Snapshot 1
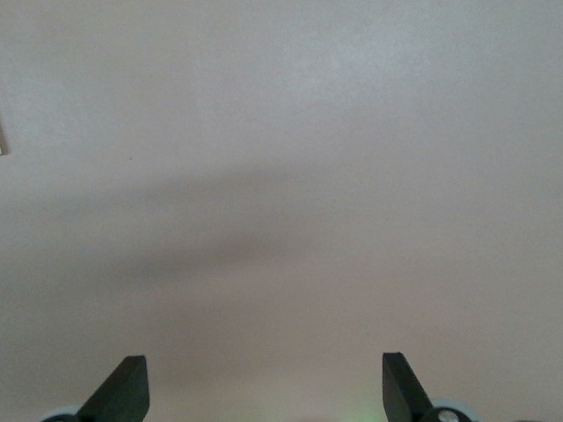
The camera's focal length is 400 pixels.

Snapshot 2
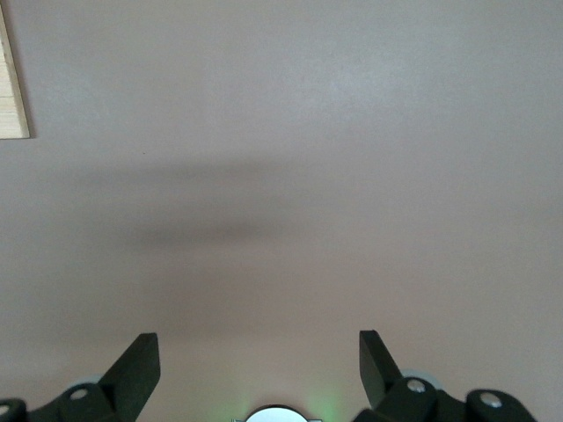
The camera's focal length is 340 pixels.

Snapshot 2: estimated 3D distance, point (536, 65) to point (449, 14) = 0.154 m.
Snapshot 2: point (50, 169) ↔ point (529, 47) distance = 0.781 m.
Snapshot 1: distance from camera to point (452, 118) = 0.562 m.
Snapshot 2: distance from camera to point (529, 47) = 0.501 m.
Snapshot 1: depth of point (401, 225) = 0.603 m.
